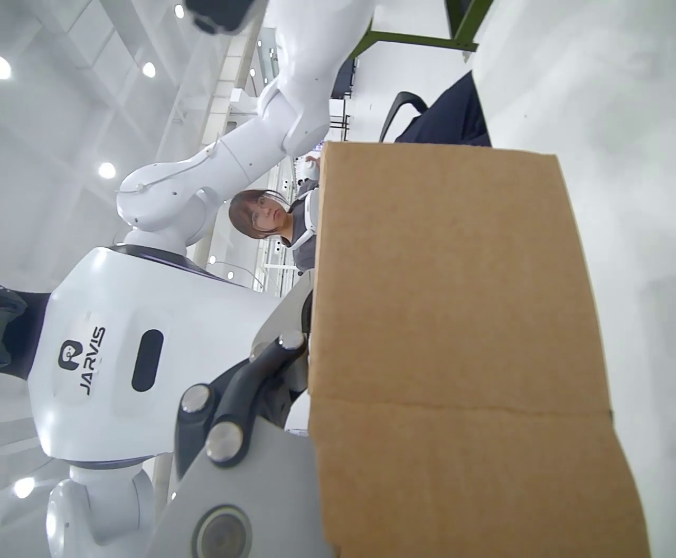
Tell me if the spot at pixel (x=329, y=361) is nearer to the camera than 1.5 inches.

No

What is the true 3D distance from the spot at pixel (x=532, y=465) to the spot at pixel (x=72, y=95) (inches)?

About 209.4 inches

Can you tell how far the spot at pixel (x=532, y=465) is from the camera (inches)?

About 1.8 inches

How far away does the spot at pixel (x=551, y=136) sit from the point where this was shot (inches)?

About 9.6 inches

